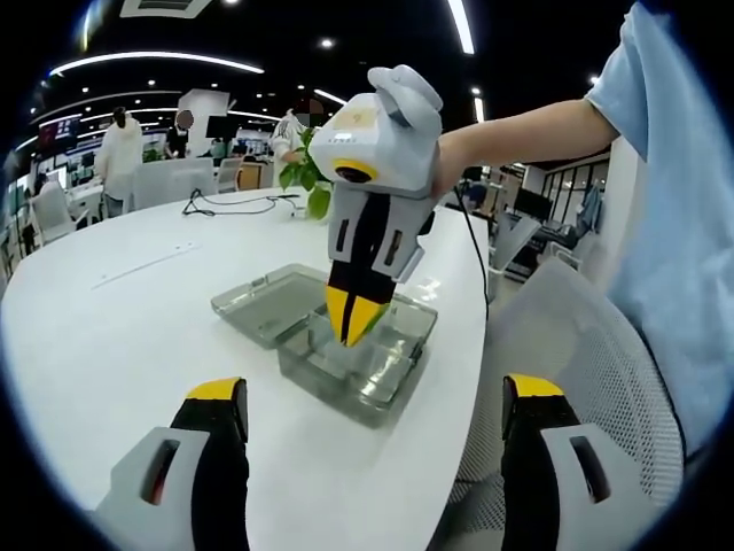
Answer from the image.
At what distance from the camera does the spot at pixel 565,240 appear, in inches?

91.0 in

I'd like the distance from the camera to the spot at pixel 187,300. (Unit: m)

0.278 m

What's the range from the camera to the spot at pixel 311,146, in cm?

12.4 cm

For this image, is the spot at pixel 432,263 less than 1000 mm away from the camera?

Yep

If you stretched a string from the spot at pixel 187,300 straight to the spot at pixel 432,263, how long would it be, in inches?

20.9 in

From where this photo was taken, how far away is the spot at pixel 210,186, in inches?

38.1 in

